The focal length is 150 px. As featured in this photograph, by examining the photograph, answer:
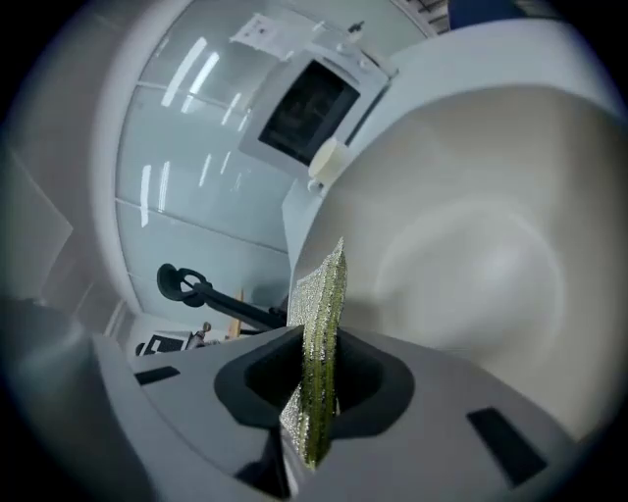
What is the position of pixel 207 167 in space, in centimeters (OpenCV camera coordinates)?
(-89.8, -67.1, 93.6)

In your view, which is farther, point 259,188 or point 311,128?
point 259,188

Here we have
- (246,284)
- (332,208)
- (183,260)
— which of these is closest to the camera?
(332,208)

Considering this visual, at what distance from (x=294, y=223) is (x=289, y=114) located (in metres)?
0.334

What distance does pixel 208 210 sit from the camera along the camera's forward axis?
45.06 inches

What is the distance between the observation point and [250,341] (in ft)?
0.231

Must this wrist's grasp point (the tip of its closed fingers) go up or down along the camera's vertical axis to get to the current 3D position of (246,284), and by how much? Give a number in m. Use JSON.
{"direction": "down", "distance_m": 0.379}

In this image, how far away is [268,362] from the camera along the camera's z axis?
6.2cm

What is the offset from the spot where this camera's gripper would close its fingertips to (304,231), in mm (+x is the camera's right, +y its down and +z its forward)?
(-35, -106, 314)

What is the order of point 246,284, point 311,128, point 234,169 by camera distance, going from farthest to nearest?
point 246,284 > point 234,169 > point 311,128

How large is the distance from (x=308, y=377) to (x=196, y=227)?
1639 mm

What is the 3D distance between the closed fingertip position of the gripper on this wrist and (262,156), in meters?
0.394

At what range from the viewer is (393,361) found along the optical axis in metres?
0.056

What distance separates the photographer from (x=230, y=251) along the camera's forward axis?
1433 millimetres

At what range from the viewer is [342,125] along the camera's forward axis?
33.1 cm

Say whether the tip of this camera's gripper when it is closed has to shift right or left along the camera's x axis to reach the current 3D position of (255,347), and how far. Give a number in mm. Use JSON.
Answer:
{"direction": "left", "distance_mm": 26}

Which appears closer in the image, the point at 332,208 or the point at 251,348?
the point at 251,348

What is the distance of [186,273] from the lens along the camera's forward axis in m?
0.484

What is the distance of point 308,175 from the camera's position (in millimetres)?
387

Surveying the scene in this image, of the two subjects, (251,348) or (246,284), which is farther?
(246,284)

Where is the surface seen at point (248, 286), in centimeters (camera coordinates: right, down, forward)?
(-90.3, 46.3, 176.9)

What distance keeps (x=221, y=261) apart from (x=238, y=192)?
31.29 inches

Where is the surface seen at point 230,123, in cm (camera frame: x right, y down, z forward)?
(-66.1, -94.5, 80.0)

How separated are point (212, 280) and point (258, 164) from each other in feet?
4.711

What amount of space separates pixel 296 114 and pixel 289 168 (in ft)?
0.462

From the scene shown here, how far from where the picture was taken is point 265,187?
3.894ft

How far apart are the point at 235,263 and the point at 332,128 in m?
1.608
